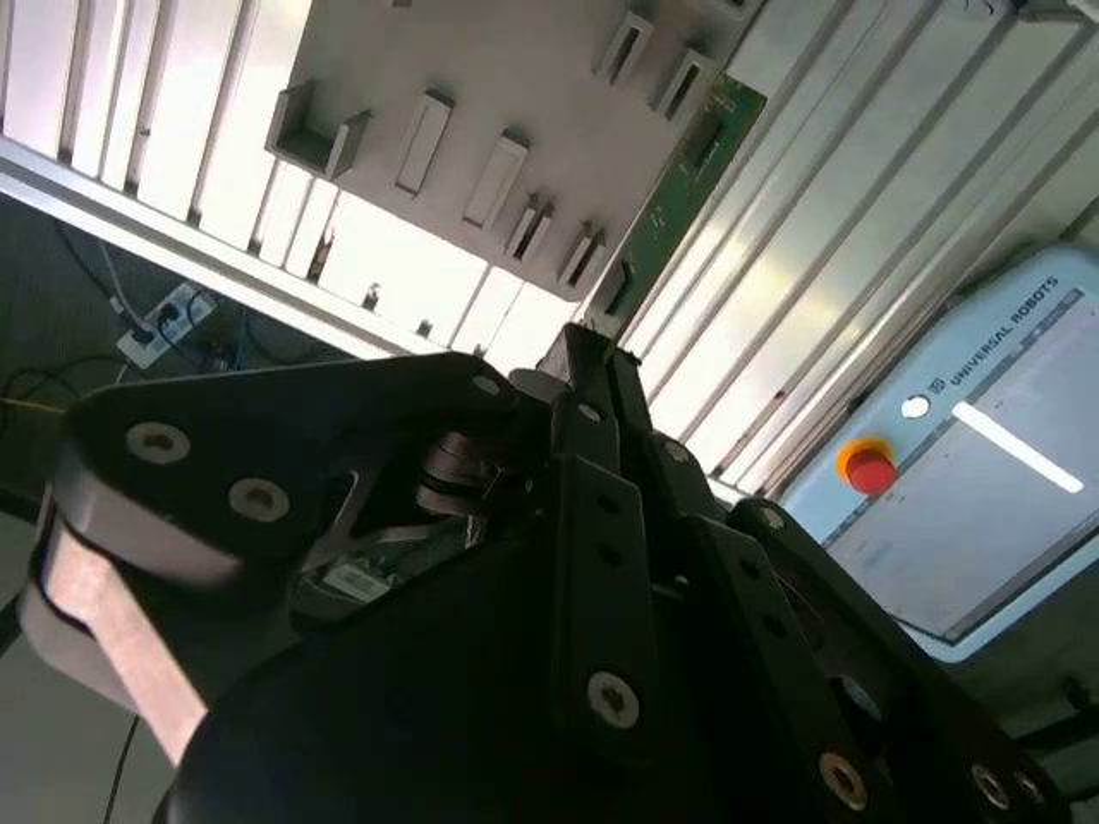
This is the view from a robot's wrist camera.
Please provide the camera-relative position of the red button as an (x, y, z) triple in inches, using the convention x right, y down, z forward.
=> (8.3, 1.7, 17.3)
